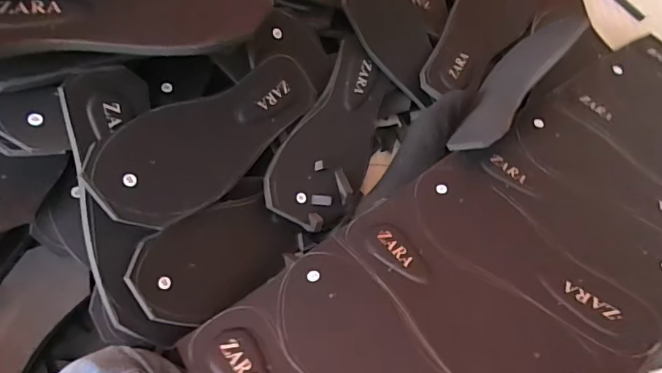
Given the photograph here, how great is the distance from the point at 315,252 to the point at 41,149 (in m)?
0.256

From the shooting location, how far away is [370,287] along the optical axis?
42.1 centimetres

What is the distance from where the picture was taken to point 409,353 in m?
0.371

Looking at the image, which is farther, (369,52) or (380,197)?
(369,52)

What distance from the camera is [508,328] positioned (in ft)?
1.265

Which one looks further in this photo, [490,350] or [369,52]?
[369,52]

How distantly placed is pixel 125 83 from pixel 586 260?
451mm

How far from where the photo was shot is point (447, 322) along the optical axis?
398 millimetres

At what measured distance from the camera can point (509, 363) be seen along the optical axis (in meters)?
0.363

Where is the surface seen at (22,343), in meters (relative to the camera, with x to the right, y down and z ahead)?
(-0.296, 0.151, 0.453)

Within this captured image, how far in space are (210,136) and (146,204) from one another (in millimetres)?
94

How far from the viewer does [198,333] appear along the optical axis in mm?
409

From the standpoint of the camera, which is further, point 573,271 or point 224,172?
point 224,172

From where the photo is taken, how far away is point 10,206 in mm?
408

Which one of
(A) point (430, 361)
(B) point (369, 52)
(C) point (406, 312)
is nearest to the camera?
(A) point (430, 361)

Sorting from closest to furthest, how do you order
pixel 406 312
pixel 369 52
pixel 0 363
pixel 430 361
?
pixel 430 361 → pixel 406 312 → pixel 0 363 → pixel 369 52

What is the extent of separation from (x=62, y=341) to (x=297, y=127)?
0.331 meters

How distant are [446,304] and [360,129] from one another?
24.1 centimetres

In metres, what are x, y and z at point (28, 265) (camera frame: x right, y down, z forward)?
(-0.290, 0.076, 0.453)

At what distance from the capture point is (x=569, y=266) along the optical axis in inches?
16.83

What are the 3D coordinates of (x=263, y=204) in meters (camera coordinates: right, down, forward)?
(-0.072, 0.020, 0.503)

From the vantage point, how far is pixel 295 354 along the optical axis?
387 mm

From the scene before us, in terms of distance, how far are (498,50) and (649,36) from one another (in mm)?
250
